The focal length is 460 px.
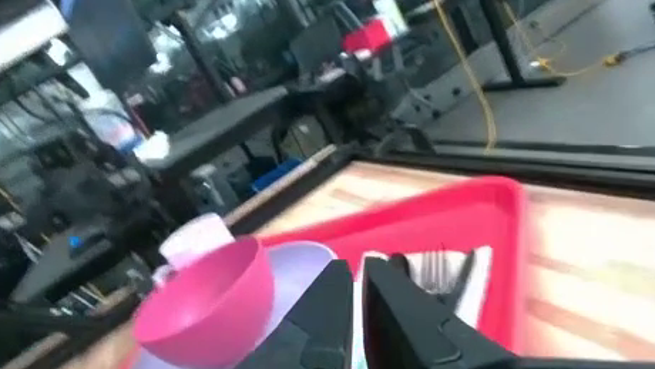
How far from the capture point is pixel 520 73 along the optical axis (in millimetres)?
3128

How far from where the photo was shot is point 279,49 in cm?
368.5

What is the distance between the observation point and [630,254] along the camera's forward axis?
0.330 meters

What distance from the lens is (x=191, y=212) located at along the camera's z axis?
39.58 inches

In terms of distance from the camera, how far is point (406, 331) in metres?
0.068

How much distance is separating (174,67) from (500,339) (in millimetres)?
3311

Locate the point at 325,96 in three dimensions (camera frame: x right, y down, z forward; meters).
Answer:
(-0.013, -0.464, 2.450)

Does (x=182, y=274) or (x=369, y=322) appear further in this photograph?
(x=182, y=274)

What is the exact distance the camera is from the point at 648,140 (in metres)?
1.942

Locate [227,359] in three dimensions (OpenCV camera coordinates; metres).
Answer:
(-0.081, 0.142, 0.366)

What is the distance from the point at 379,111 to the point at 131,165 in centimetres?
313.5

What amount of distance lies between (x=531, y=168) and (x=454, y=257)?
13.1 cm

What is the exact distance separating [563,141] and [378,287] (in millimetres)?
2482

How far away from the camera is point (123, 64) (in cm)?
120.5

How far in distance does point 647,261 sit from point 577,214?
0.277 ft

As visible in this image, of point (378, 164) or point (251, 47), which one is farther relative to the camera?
point (251, 47)

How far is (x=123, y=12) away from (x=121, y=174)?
2.175 ft

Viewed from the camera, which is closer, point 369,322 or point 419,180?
point 369,322

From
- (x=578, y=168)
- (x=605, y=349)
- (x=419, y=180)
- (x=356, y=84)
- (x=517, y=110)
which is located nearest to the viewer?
(x=605, y=349)

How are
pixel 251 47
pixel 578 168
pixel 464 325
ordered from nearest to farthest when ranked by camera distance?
pixel 464 325 < pixel 578 168 < pixel 251 47

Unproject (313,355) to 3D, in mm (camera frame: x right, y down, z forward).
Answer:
(-2, 23, 61)

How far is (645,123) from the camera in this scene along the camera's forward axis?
2061mm

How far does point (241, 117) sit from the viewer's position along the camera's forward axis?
110.0 cm
